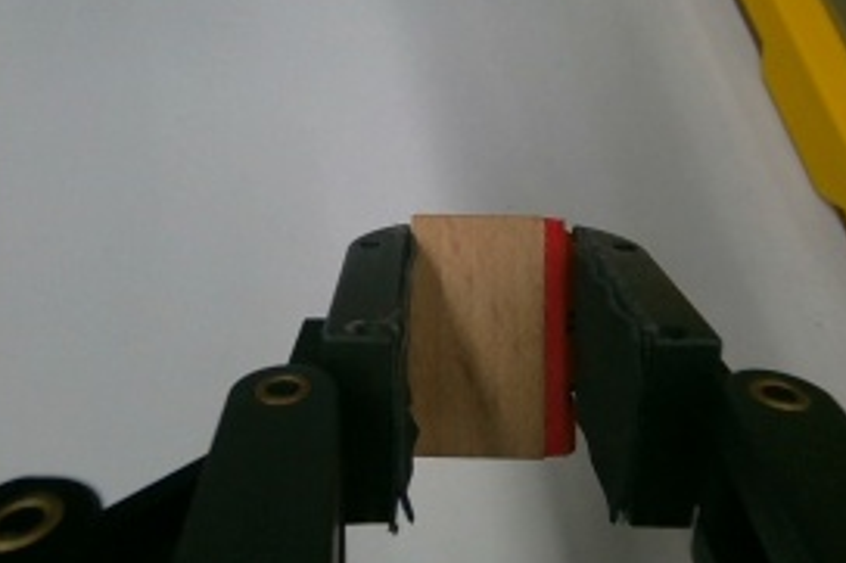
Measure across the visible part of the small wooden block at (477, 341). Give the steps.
True size ≈ 3.1 cm
Endpoints: (477, 216), (477, 455)
Size in pixels = 455 - 216 = 239 px
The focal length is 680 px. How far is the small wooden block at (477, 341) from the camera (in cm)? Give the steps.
Depth = focal length * true size / size in pixels = 680 * 3.1 / 239 = 8.8 cm
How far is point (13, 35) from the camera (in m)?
0.243
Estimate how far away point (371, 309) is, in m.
0.076
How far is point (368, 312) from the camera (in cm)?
7.6
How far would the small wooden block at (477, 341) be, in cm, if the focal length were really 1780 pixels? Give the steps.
Depth = focal length * true size / size in pixels = 1780 * 3.1 / 239 = 23.1 cm
